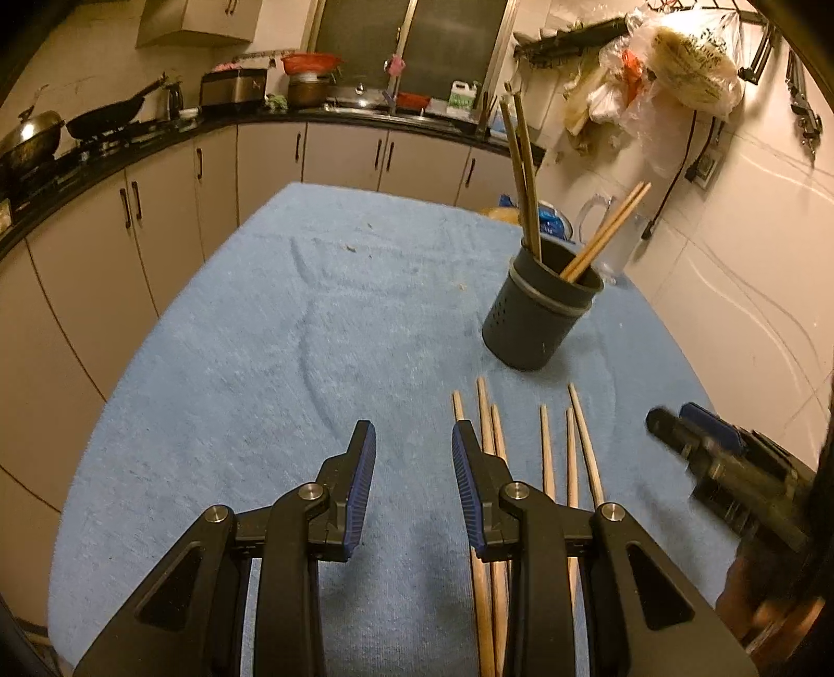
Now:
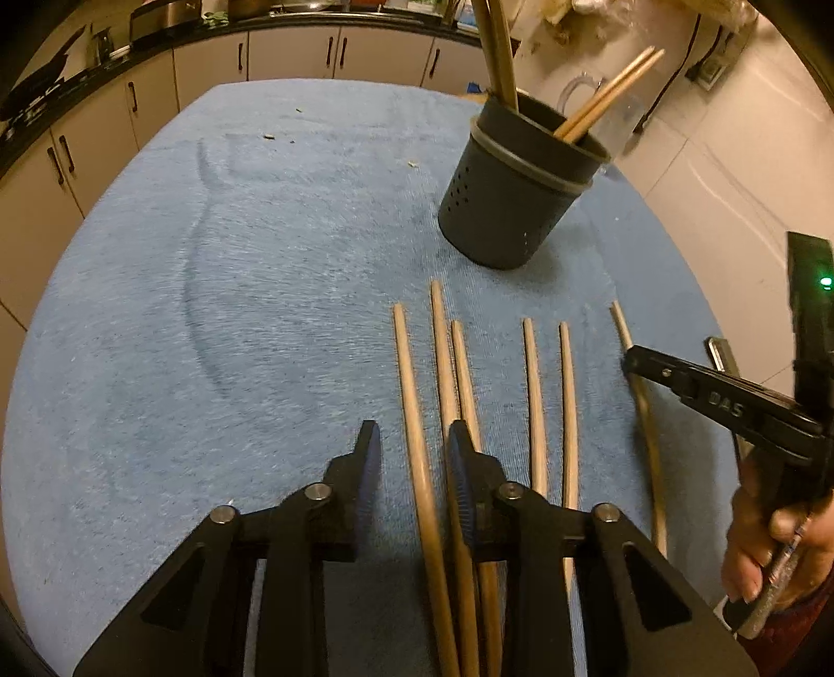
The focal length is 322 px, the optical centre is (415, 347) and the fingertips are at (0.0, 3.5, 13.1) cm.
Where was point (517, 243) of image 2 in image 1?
[537, 351]
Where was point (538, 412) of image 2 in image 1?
[550, 468]
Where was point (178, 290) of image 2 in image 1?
[295, 360]
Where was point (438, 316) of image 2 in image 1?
[482, 402]
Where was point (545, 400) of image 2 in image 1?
[555, 462]
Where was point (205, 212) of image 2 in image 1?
[309, 305]
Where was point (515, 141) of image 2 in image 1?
[538, 281]
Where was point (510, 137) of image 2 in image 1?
[535, 278]
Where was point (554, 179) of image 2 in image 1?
[562, 307]
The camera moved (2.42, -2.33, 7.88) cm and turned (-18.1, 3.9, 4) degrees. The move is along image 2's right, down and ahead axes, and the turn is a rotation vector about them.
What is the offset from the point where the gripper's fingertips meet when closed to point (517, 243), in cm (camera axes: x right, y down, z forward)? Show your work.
Same point in image 1: (537, 351)
Lens distortion: small
Without the rotation = (537, 351) rotated by (18.1, -3.9, -4) degrees = (514, 239)
Shift in y = 239 − 243 = -4 px, too small to triangulate
Depth ≈ 18.5 cm
Right of the camera ≈ 6.3 cm
Down from the camera ≈ -6.5 cm
From the fingertips = (right, down, depth) − fingertips = (6.3, -6.5, 18.5) − (0.0, 3.5, 13.1) = (6.3, -10.0, 5.4) cm
Between the fingers? no
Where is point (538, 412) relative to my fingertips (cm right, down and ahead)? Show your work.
Same point in image 1: (550, 468)
Lens distortion: too large to triangulate
Depth ≈ 15.5 cm
Right of the camera ≈ 6.4 cm
Down from the camera ≈ 3.4 cm
From the fingertips = (right, down, depth) − fingertips = (6.4, 3.4, 15.5) − (0.0, 3.5, 13.1) = (6.4, -0.1, 2.4) cm
Between the fingers? no
